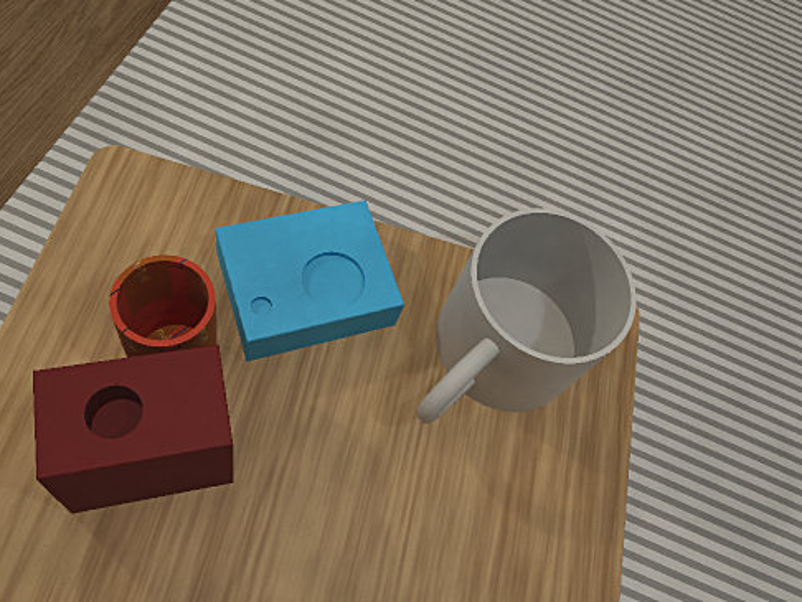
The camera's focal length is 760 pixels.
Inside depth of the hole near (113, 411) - 2 centimetres
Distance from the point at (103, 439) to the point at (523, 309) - 24 centimetres
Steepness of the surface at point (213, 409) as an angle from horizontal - 0 deg
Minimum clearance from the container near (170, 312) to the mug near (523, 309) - 10 centimetres
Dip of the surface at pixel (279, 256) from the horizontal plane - 0 deg
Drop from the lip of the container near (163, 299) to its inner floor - 7 centimetres
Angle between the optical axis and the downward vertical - 28 deg
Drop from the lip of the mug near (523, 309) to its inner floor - 7 centimetres
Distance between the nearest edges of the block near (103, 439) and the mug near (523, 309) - 9 centimetres
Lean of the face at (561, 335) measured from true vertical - 89 deg
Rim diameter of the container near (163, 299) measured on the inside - 4 centimetres
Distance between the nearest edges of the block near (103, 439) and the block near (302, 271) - 2 centimetres
